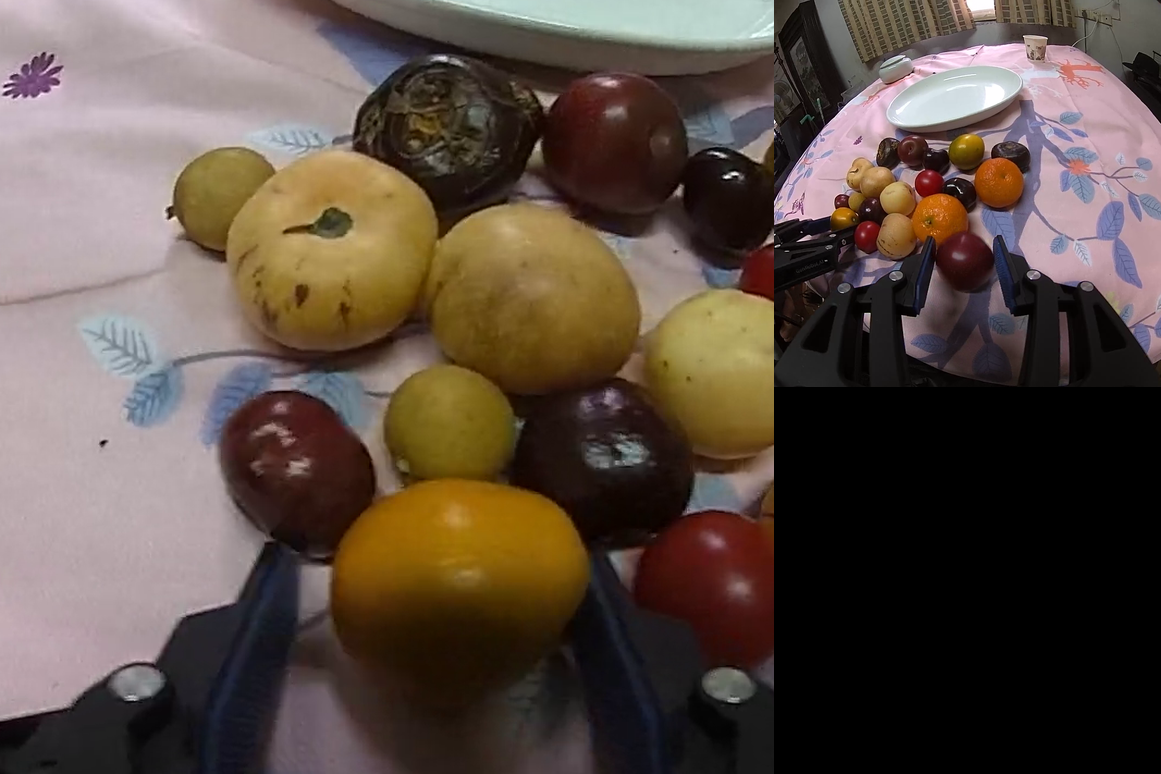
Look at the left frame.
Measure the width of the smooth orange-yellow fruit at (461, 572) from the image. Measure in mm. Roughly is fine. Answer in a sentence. My estimate is 37 mm.
